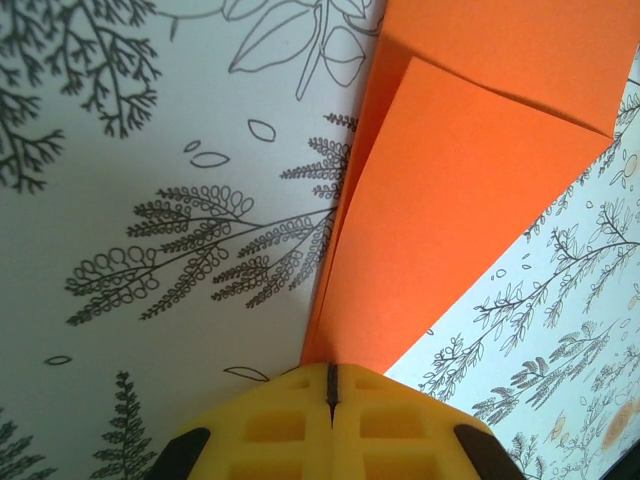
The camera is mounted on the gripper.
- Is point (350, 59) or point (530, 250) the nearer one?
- Point (350, 59)
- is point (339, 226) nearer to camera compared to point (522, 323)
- Yes
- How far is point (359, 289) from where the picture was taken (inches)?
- 3.5 inches
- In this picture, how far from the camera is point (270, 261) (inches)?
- 3.0 inches
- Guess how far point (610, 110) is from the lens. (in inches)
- 4.8 inches
